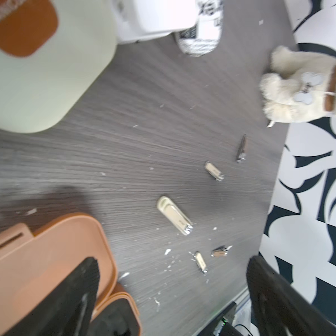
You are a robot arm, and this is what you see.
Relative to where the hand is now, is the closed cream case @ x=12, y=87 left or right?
My answer: left.

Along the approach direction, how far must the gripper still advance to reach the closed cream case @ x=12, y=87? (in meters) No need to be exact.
About 0.05m along the axis.

